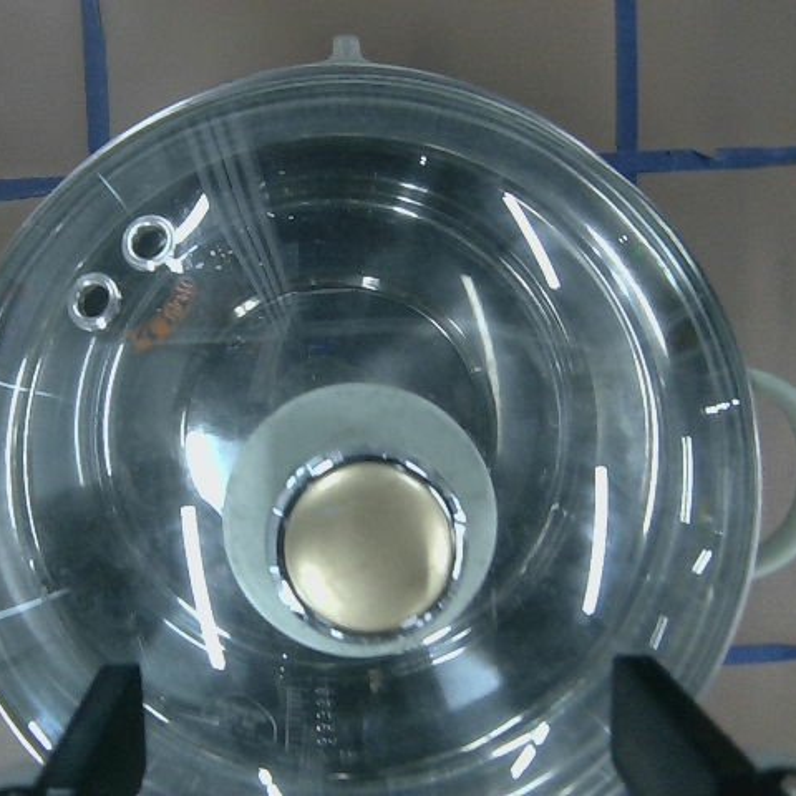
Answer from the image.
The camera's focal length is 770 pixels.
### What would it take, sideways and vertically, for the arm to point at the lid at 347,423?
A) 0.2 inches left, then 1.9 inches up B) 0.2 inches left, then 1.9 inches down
A) 0.2 inches left, then 1.9 inches up

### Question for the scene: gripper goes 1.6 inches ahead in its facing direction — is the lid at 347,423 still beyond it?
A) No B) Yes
A) No

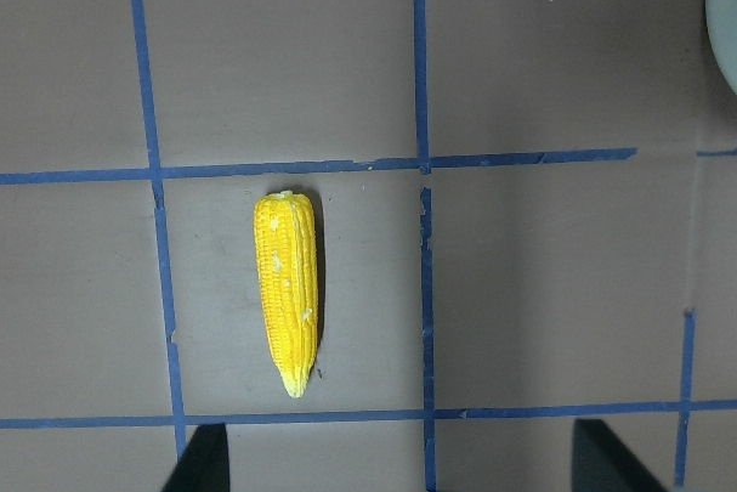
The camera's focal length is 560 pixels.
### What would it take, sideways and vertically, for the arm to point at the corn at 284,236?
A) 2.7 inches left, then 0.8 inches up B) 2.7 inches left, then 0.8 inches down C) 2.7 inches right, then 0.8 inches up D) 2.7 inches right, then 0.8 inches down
A) 2.7 inches left, then 0.8 inches up

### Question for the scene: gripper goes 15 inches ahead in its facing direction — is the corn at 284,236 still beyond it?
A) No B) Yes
A) No

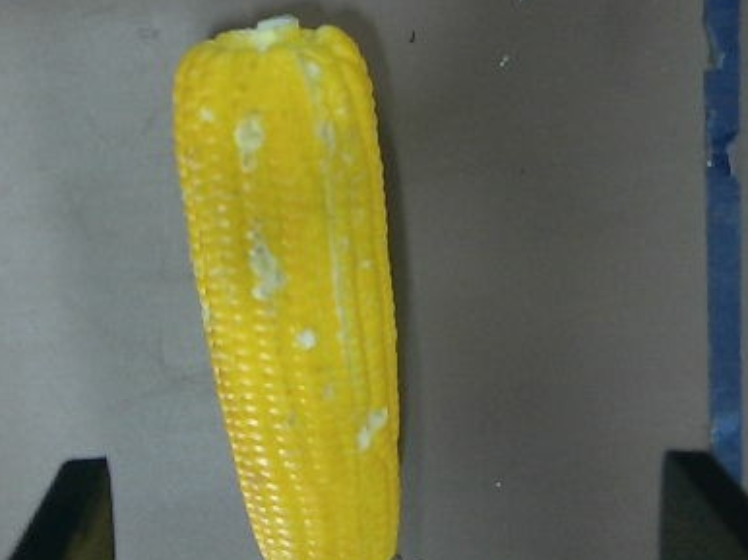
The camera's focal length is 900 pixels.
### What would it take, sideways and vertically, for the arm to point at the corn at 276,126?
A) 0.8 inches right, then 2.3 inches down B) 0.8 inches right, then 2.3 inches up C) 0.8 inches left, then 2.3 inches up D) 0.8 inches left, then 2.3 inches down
C) 0.8 inches left, then 2.3 inches up

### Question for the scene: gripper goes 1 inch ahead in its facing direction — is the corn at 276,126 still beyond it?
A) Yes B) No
A) Yes

